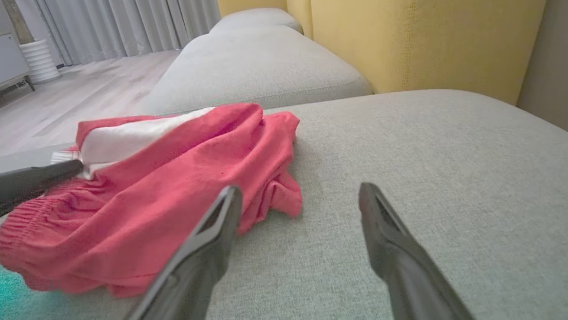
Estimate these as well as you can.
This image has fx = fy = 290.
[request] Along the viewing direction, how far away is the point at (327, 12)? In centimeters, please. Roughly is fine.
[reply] About 115 centimeters
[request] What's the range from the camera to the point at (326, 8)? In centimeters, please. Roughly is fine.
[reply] About 117 centimeters
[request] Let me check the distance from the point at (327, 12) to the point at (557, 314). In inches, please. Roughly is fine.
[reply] About 48 inches
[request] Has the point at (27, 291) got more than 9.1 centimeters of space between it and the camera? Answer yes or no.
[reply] Yes
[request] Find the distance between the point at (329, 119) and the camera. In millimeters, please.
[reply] About 391 millimeters
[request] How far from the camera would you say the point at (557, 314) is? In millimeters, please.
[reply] About 148 millimeters
